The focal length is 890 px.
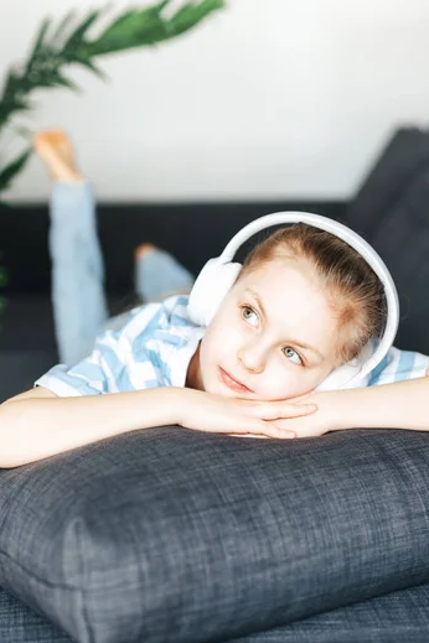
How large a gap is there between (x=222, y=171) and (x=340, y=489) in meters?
1.96

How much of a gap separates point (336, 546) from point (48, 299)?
172 centimetres

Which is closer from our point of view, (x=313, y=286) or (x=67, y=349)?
(x=313, y=286)

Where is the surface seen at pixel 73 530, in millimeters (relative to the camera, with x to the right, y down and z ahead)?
(-137, 204, 867)

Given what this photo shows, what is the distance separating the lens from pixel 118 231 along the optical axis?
2.60 meters

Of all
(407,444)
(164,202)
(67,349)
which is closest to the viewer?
(407,444)

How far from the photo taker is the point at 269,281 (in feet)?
3.83

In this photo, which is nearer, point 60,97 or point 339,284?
point 339,284

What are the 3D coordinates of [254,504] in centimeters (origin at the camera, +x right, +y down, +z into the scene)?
(4, 19, 93)

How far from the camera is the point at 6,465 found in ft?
3.51

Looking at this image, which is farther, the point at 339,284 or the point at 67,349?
the point at 67,349

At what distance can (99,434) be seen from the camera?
106 centimetres

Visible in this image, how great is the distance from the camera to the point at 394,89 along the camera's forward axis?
273 centimetres

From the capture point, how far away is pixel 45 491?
951 mm

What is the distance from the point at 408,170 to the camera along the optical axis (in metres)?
2.02

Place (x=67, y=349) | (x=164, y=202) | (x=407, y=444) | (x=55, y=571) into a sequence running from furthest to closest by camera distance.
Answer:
(x=164, y=202) → (x=67, y=349) → (x=407, y=444) → (x=55, y=571)

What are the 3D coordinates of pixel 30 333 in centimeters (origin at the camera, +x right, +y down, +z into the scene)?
(-45, 3, 216)

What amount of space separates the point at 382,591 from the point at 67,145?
1315 millimetres

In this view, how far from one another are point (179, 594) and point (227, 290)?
0.49m

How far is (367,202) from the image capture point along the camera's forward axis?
2.16m

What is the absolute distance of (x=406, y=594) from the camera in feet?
3.41

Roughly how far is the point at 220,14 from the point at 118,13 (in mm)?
306

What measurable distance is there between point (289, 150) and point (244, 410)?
183 centimetres
